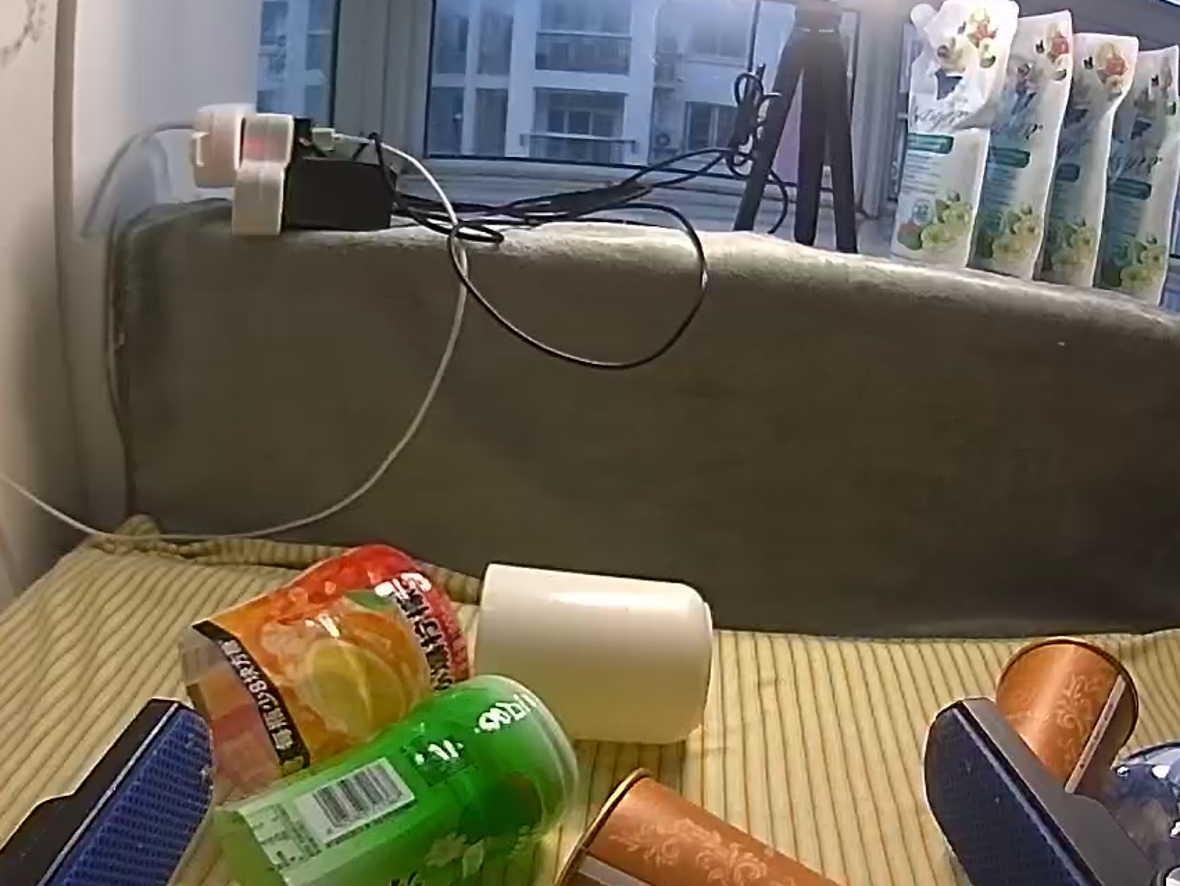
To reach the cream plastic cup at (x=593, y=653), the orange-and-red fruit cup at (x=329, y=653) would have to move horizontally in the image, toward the right.
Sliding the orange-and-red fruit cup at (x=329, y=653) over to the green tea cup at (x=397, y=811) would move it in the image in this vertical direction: down.
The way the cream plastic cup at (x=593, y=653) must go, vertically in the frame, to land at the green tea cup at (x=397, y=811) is down.
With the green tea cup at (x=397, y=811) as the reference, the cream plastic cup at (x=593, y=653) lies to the right in the picture.
